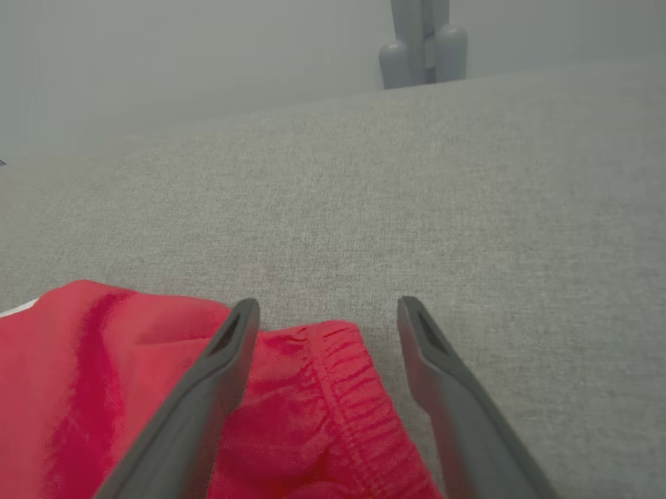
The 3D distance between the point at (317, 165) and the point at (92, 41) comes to 51.2 cm.
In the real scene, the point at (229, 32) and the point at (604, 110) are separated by 45.2 cm, point to point.
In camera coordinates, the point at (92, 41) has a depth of 49.7 cm.
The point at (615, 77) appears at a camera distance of 19.2 cm.
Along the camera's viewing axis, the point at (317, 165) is 20.9 cm out.
